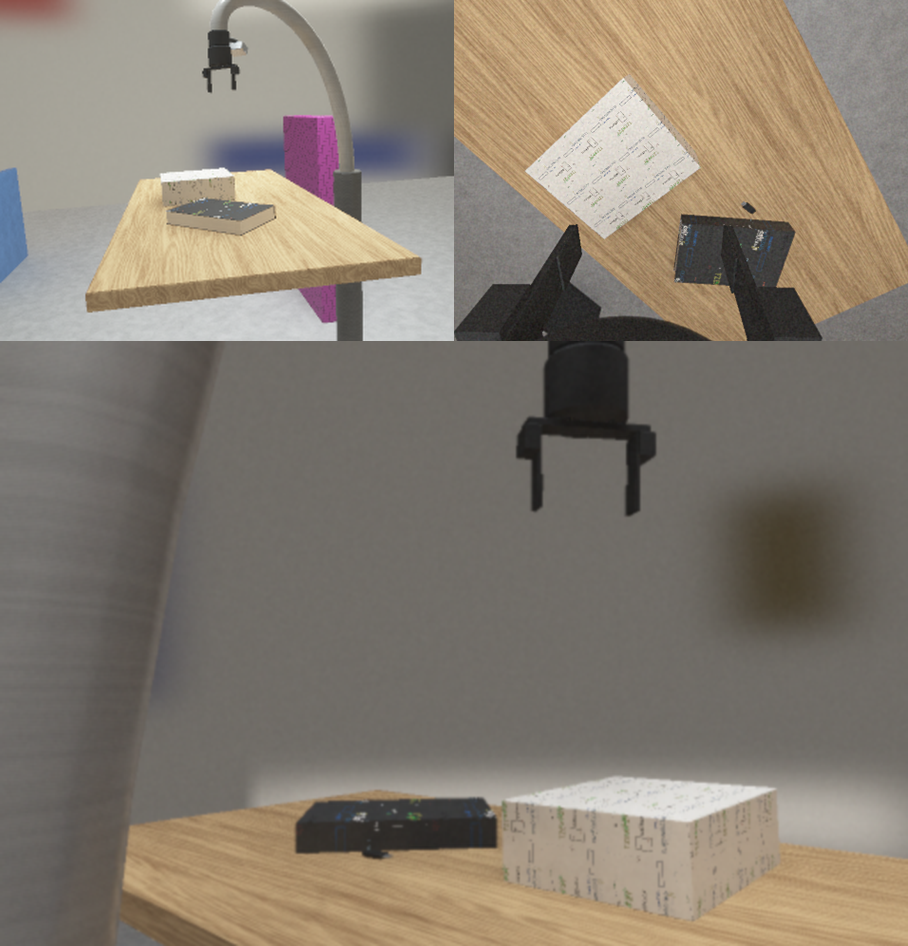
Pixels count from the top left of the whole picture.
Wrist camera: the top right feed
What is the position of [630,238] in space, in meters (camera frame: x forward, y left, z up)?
(0.497, 0.100, -0.131)

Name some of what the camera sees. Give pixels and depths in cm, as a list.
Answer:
- box [616,159]: 36.0 cm
- book [706,248]: 47.9 cm
- plug [748,207]: 47.8 cm

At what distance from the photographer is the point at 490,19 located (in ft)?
1.101

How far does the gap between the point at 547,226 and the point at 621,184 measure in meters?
1.465

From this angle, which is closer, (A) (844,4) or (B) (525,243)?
(A) (844,4)

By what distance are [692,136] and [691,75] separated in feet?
0.305

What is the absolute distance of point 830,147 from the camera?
0.446 metres

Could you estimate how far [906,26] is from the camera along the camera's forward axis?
4.135ft

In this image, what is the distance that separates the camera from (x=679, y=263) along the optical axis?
490 millimetres

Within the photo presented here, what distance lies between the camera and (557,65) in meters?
0.365

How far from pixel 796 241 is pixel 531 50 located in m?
0.560

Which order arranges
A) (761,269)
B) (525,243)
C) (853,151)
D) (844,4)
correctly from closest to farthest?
(853,151), (761,269), (844,4), (525,243)

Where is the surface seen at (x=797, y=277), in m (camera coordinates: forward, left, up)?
(0.563, -0.241, -0.225)

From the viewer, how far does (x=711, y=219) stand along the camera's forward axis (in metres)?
0.476

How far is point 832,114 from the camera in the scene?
16.64 inches

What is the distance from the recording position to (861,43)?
1274mm

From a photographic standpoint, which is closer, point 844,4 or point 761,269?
point 761,269

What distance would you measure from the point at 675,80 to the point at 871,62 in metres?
1.360
